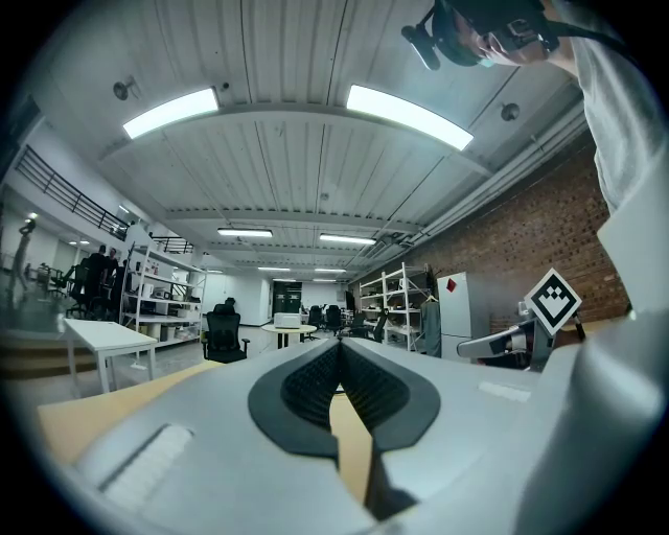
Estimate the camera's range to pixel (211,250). The depth of pixel (211,250) is 3.97 m.
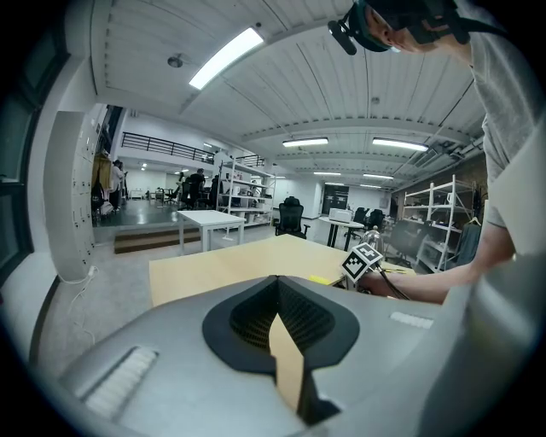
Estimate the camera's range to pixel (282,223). The depth of pixel (282,223) is 2.59 m.
